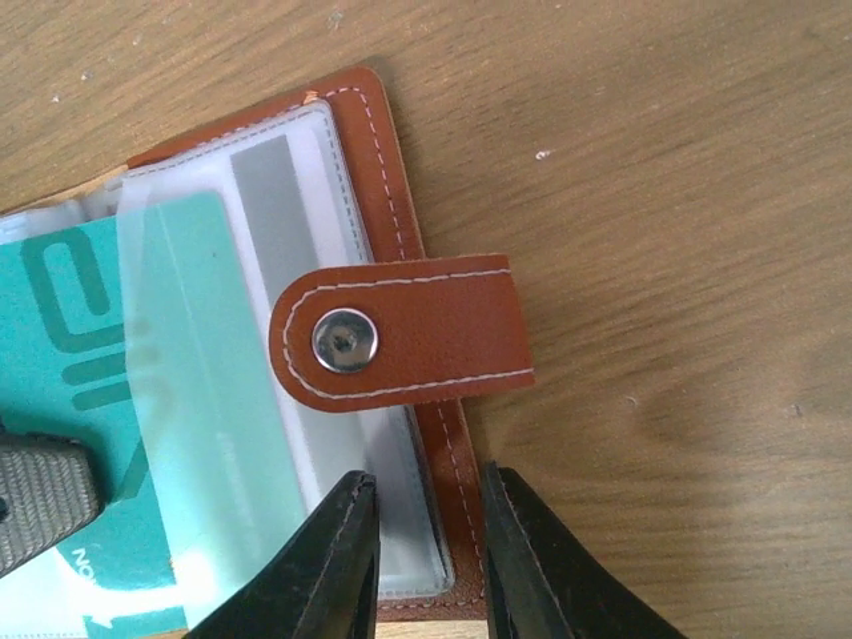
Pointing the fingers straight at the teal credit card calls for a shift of 7 cm to the left and 2 cm up.
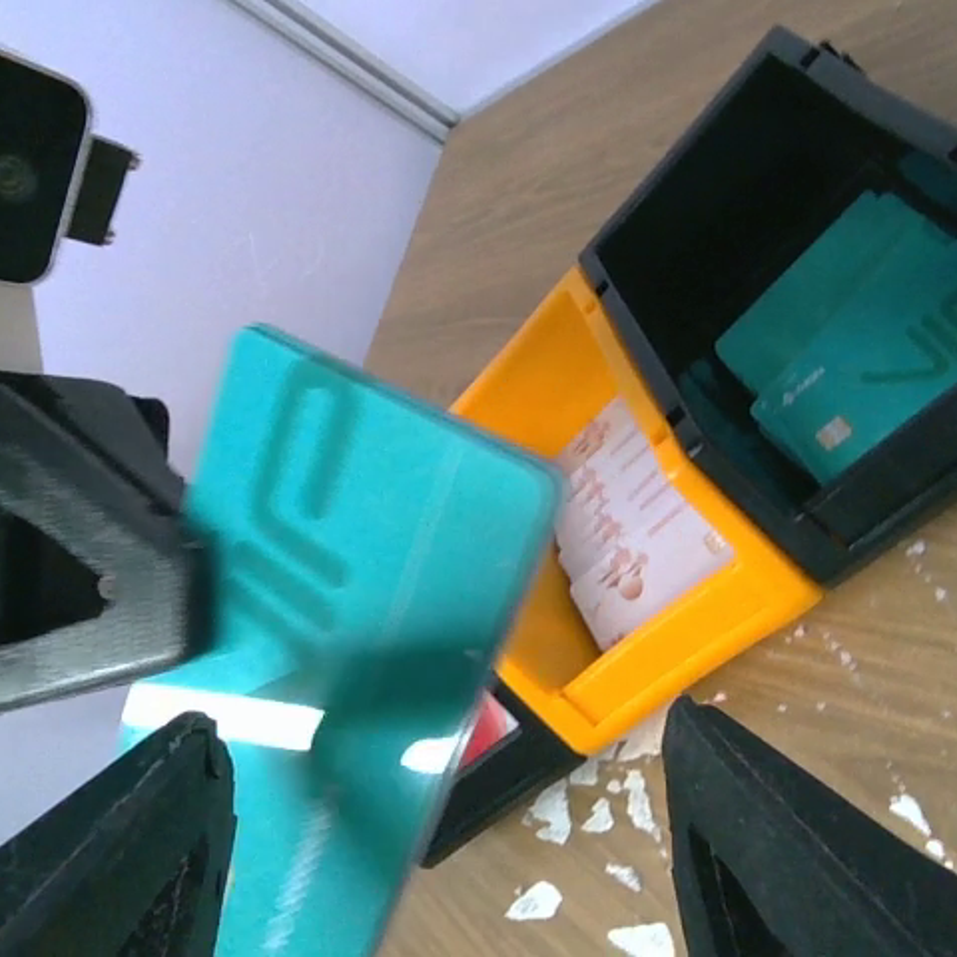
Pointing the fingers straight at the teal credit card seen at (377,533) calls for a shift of 1 cm to the left and 3 cm up.
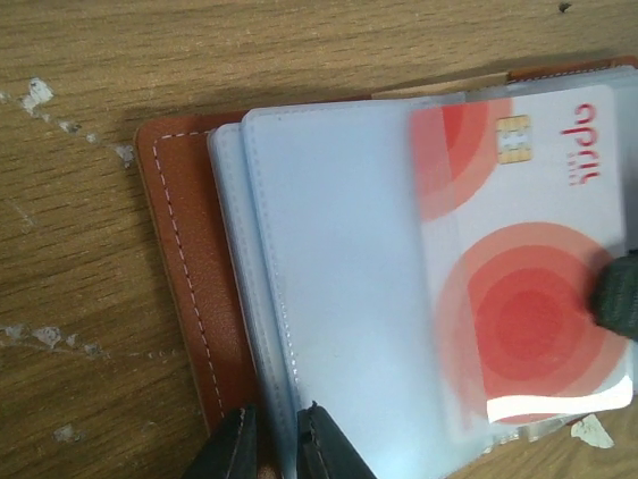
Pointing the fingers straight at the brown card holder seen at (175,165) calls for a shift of 2 cm to the left and 5 cm up.
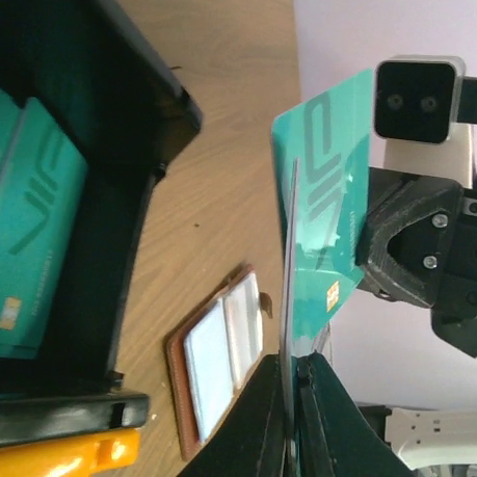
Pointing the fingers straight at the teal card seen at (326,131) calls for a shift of 1 cm to the right and 5 cm up.
